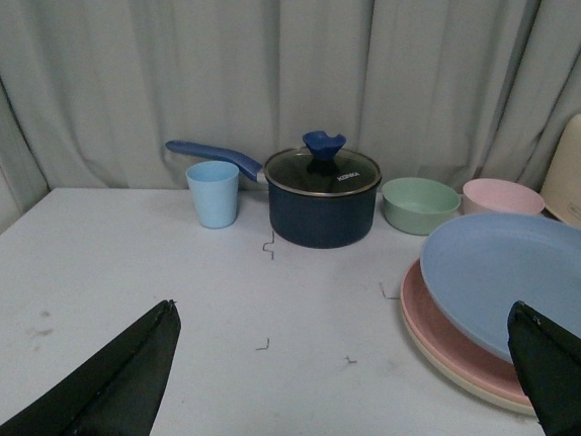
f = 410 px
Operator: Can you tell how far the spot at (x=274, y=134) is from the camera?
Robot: It's about 636 mm away.
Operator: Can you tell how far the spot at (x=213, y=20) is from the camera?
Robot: It's about 536 mm away.
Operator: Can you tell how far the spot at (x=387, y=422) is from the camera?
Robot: It's about 342 mm away.
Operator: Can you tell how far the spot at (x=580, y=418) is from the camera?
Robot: It's about 76 mm away.
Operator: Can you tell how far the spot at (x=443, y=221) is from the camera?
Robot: It's about 584 mm away.
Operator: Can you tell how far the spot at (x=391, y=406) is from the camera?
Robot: It's about 356 mm away.
